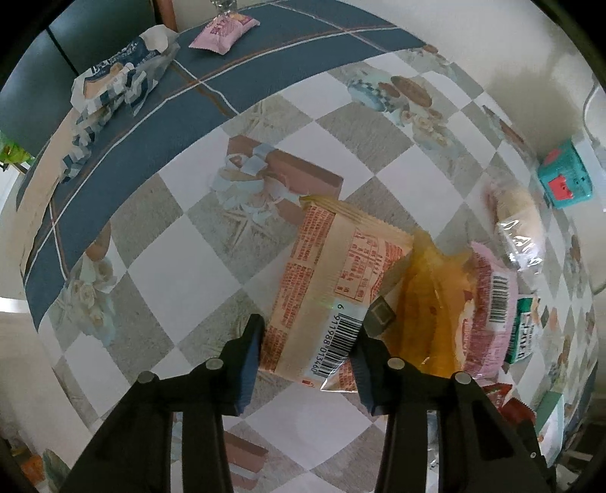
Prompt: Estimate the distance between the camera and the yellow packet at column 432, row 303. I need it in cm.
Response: 10.8cm.

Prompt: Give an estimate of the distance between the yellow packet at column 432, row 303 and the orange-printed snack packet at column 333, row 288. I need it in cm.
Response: 5.8cm.

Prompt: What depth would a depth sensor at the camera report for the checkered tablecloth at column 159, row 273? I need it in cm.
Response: 13.3cm.

